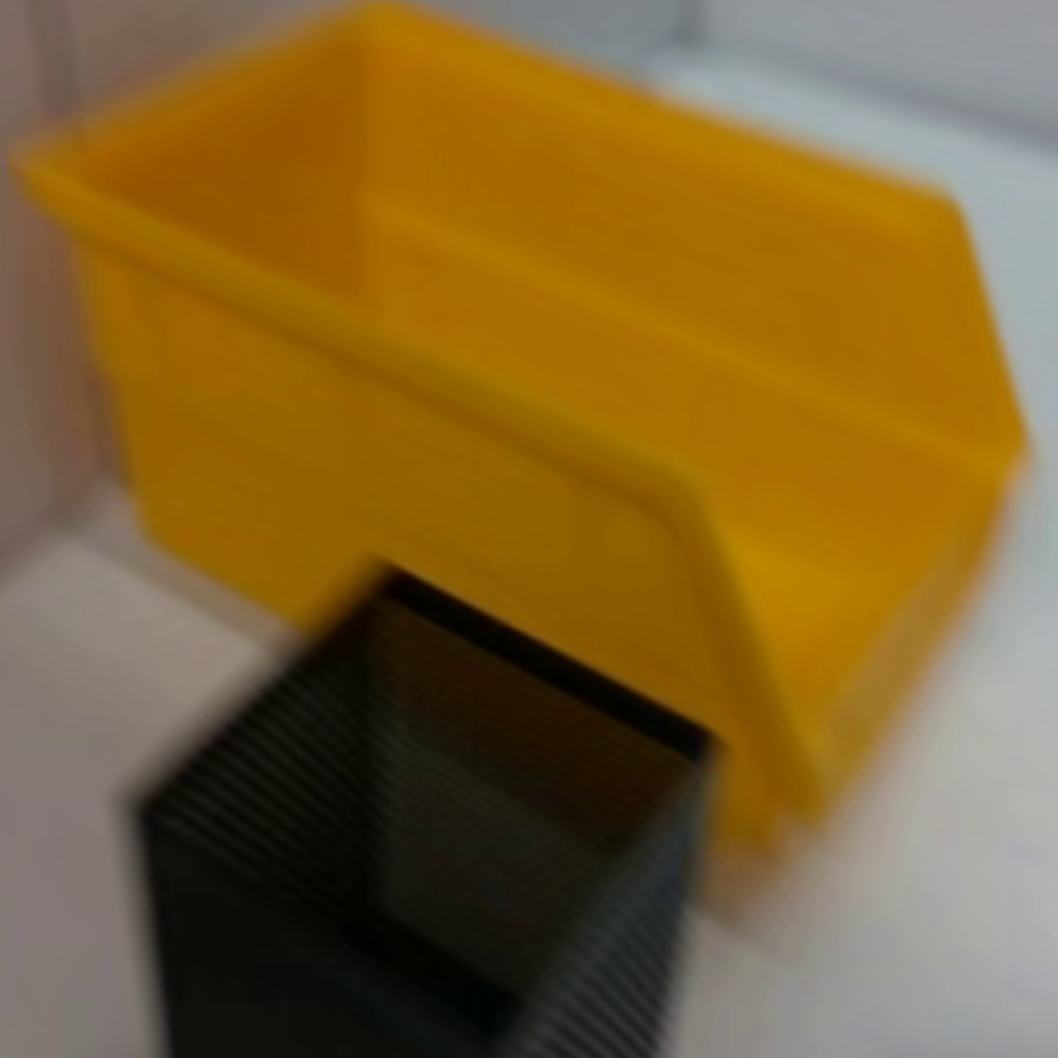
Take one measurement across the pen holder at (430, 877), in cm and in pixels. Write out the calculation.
Actual span ≈ 9.3 cm
Edges: (139, 827), (703, 827)
Span in the image = 703 - 139 = 564 px
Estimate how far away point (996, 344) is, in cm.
40.4
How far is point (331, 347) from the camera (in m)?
0.348
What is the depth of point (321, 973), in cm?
23.8
